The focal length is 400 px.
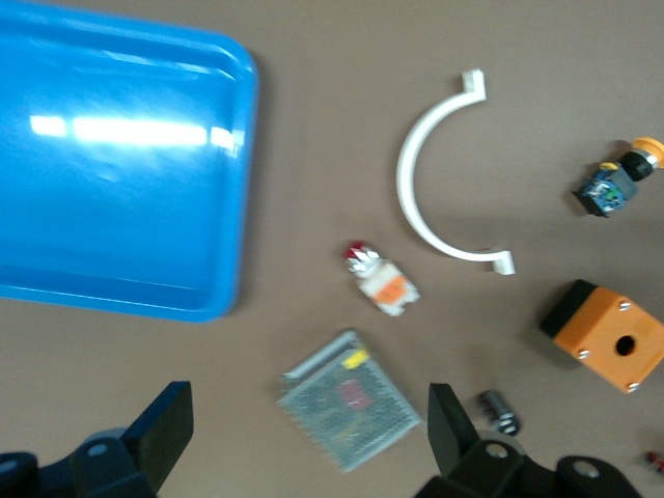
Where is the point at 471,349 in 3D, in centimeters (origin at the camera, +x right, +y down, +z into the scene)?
(14.9, 10.4, 43.8)

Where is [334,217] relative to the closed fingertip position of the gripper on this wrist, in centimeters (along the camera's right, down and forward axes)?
(1.0, -9.8, 23.9)

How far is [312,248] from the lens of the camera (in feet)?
1.34

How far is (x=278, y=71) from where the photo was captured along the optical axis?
37.3 cm

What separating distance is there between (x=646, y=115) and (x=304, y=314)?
15.52 inches

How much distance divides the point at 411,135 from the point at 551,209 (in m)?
0.17

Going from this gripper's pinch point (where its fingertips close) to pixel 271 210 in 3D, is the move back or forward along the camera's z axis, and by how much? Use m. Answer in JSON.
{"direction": "forward", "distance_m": 0.235}

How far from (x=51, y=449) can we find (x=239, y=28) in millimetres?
489

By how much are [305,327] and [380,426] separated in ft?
0.42

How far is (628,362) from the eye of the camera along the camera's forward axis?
38.7cm

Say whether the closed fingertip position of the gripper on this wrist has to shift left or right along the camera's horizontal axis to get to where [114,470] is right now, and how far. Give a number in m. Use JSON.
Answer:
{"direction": "left", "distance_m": 0.042}

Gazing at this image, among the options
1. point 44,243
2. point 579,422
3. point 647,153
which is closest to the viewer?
point 647,153

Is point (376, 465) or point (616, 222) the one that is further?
point (376, 465)

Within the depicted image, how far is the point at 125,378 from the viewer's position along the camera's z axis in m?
0.43

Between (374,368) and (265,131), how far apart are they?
255 millimetres

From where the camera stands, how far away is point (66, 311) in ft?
1.36

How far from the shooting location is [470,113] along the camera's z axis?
0.39 meters

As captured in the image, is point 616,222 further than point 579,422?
No

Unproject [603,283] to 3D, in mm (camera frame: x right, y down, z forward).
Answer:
(287, 32, 427)

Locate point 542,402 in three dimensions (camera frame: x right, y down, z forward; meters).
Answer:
(0.236, 0.169, 0.455)

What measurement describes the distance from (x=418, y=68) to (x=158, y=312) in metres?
0.34

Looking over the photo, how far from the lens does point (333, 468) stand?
463 millimetres

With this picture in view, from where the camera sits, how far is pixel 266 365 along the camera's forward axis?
1.422 feet

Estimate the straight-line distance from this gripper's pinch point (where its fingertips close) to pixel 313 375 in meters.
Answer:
0.24

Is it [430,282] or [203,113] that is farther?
[430,282]

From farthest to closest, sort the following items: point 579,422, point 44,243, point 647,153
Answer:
point 579,422, point 44,243, point 647,153

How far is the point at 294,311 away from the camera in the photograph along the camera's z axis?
42.2cm
